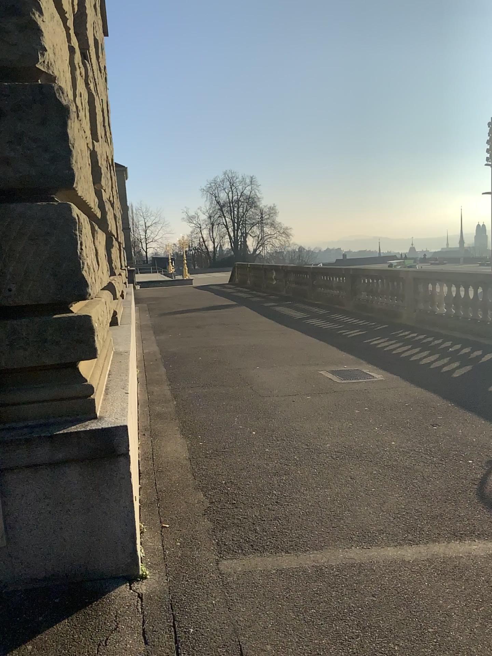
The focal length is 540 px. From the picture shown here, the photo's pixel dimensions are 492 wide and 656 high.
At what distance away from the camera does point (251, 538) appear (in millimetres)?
2850

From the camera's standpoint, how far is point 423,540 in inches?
111

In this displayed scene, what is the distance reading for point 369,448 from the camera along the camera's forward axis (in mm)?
3971

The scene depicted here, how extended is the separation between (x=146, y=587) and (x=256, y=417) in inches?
89.4

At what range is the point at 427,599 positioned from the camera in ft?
7.68

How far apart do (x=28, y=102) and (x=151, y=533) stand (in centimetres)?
230

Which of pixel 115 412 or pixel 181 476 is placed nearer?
pixel 115 412

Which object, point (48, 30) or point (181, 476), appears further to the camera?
point (181, 476)

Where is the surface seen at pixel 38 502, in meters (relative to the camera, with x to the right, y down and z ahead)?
(-0.91, 0.80, 2.40)

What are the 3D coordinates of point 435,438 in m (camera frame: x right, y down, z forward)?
(1.46, 0.90, 4.16)

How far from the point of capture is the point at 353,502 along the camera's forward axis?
323 centimetres

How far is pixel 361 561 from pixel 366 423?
6.27 feet

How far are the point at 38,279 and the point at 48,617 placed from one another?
1425 mm

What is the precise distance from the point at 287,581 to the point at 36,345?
1.56 metres

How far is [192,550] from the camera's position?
2758mm

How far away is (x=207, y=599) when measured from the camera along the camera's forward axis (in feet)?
7.65

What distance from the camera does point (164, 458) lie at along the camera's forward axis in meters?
3.98

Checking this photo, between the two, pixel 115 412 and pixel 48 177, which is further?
pixel 115 412

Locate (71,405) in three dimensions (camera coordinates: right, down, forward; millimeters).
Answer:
(-803, 390, 2521)

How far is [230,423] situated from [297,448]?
73cm

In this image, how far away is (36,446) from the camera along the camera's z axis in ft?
7.82
